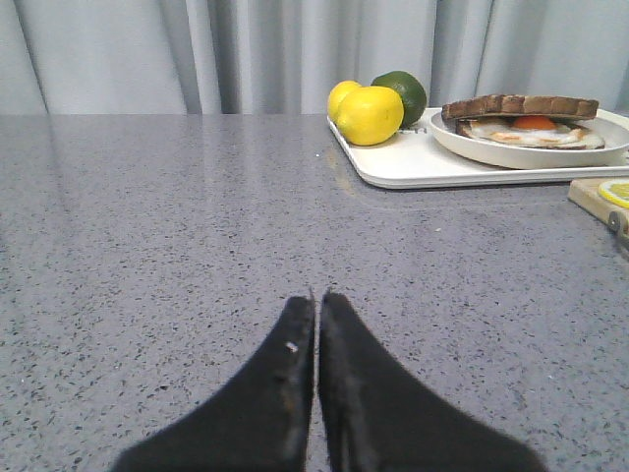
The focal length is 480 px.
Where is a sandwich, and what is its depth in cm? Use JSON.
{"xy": [536, 122], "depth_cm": 50.0}
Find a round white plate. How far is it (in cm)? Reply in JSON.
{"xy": [484, 151], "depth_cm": 45.1}
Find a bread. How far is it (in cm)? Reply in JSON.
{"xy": [487, 105], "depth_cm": 47.3}
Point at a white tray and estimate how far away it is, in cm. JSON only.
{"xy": [411, 161], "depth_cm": 48.5}
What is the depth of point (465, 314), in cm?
24.9
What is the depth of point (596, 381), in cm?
20.9
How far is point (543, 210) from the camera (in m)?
0.376
